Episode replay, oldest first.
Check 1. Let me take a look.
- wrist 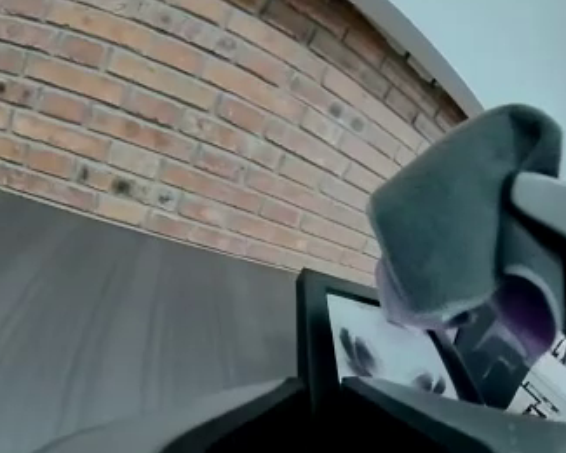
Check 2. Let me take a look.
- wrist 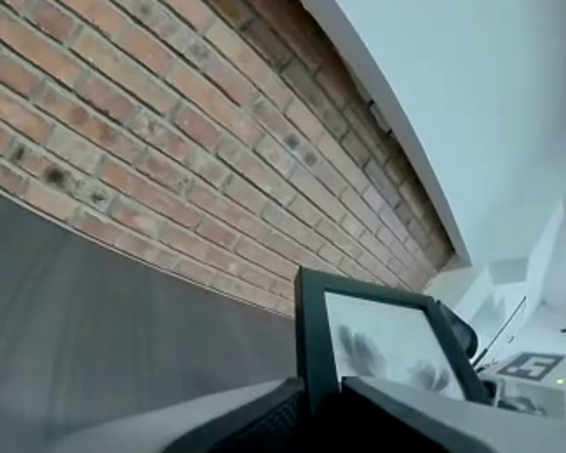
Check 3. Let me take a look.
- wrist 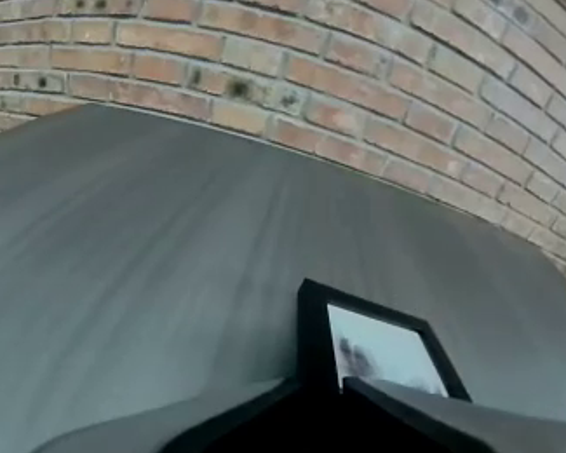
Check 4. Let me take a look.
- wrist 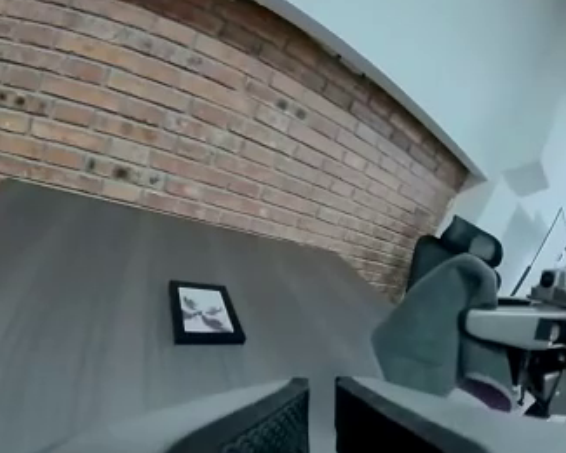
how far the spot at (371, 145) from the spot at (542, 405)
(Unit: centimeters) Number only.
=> 101.1
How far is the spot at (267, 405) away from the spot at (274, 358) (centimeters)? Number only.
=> 38.1
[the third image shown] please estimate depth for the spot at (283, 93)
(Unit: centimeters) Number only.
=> 48.6
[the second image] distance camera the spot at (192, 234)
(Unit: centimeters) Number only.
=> 64.5
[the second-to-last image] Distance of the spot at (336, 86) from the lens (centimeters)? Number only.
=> 46.6
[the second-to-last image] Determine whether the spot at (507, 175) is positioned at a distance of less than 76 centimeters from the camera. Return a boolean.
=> true
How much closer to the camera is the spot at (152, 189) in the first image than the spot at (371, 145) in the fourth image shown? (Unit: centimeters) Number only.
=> 42.3
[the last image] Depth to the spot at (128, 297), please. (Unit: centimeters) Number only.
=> 42.6
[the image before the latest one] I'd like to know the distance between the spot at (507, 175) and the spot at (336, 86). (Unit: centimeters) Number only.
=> 44.6
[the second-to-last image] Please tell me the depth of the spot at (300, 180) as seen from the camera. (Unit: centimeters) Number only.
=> 41.4
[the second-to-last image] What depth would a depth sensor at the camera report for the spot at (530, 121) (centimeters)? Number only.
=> 41.5
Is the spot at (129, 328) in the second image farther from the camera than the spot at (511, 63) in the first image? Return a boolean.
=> false
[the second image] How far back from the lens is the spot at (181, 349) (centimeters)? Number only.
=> 44.4
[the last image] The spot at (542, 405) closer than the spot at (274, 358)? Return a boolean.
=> true
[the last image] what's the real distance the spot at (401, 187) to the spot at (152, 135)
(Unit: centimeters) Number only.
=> 102.6
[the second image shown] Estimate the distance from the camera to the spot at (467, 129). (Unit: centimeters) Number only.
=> 71.7
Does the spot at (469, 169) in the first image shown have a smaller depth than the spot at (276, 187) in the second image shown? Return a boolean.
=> true
